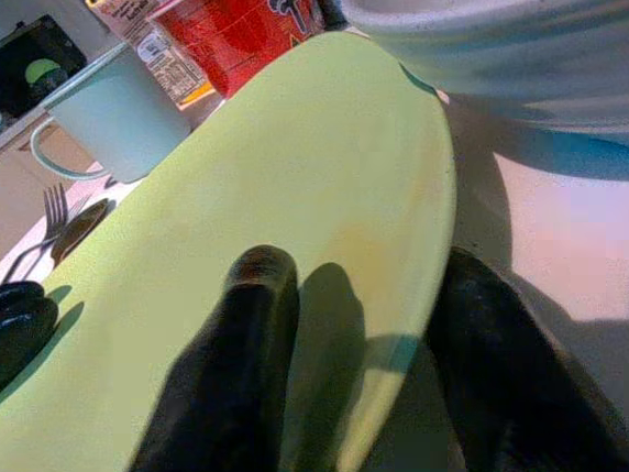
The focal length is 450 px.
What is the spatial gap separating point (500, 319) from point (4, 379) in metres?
0.218

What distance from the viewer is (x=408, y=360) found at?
6.9cm

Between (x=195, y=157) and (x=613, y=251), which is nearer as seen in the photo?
(x=613, y=251)

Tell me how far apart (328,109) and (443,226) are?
95 millimetres

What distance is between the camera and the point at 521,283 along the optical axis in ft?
0.346

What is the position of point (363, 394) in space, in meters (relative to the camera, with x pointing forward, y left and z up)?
(0.070, -0.008, -0.025)

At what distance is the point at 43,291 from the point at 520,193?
9.13 inches

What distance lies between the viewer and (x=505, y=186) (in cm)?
12.9

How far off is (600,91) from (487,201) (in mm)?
59

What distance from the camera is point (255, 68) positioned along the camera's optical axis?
0.327m

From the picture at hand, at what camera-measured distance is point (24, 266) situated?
0.343 metres

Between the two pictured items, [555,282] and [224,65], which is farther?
[224,65]

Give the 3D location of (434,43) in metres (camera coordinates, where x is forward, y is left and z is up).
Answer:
(0.077, -0.021, 0.034)

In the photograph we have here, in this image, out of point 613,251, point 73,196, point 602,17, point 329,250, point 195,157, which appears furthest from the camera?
point 73,196

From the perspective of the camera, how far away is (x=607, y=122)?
0.281 feet

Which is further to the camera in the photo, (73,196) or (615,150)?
(73,196)

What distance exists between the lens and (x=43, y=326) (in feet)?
0.683

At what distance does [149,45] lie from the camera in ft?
1.406

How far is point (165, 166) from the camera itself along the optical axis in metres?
0.268

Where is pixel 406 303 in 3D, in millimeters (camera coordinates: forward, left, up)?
(79, -17, -12)

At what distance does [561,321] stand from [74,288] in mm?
246

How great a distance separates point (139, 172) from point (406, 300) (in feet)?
1.026

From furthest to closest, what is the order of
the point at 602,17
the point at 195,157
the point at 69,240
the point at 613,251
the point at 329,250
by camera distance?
the point at 69,240
the point at 195,157
the point at 329,250
the point at 613,251
the point at 602,17
